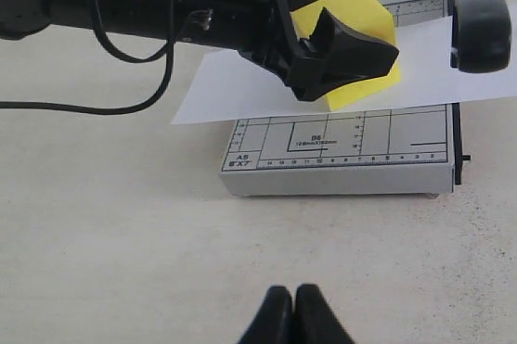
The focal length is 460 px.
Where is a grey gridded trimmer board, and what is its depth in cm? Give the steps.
Location: (382, 150)
Opposite edges: (226, 151), (453, 149)
Size in pixels = sqrt((453 - 226)^2 + (151 - 149)^2) = 227 px
True size: about 17.6 cm
Depth = focal length * true size / size in pixels = 460 * 17.6 / 227 = 35.7 cm
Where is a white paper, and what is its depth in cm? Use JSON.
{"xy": [232, 89], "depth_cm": 42.7}
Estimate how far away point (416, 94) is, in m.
0.36
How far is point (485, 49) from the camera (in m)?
0.17
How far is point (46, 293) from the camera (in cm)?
38.7
